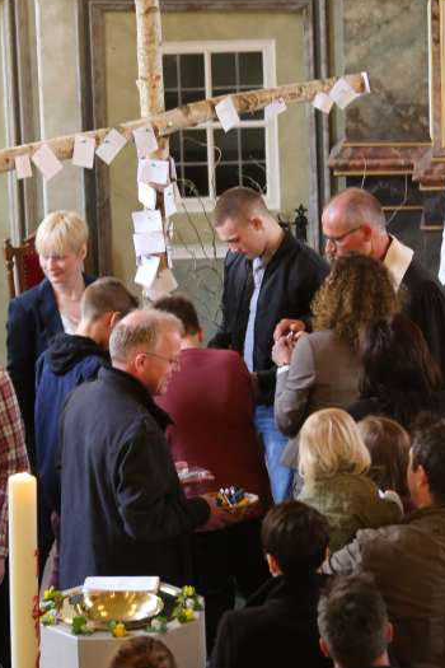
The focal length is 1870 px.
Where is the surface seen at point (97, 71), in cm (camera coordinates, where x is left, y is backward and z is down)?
(81, -1210, -170)

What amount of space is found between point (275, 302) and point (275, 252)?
19 centimetres

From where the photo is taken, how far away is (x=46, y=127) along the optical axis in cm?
1223

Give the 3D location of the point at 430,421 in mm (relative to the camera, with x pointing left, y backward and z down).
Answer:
(-598, -5412, 253)

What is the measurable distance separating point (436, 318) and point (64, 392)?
4.21 ft

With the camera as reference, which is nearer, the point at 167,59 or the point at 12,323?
the point at 12,323

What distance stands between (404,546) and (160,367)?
110 centimetres

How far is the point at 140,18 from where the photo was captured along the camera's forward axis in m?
9.07

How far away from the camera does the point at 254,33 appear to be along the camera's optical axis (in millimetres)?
12014

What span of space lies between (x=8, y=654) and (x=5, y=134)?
7.07 meters

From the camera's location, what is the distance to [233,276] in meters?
7.24

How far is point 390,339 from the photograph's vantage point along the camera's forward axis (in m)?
5.69

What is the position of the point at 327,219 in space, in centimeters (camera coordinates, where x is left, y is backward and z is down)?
(-37, -662, -40)

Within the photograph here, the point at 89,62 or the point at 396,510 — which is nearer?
the point at 396,510

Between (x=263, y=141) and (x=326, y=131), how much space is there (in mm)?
509

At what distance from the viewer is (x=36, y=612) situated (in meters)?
4.29

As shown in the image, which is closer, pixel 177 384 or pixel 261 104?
pixel 177 384

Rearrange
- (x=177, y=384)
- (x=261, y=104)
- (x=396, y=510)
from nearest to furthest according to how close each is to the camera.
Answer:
(x=396, y=510)
(x=177, y=384)
(x=261, y=104)

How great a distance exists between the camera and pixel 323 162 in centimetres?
1206

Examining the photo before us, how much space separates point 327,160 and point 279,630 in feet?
23.6

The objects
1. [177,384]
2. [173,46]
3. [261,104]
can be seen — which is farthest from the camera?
[173,46]

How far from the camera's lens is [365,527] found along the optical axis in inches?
188

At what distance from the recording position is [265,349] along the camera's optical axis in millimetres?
7006
